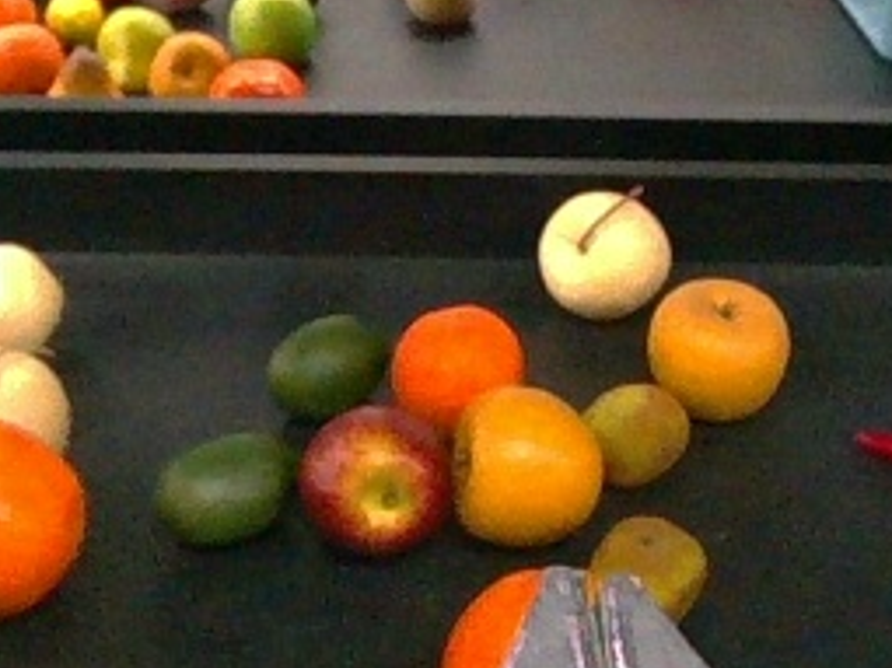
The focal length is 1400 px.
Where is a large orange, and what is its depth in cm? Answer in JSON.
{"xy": [522, 449], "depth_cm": 72.0}
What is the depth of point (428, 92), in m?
1.27
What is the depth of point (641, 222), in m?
0.93
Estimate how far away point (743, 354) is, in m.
0.82
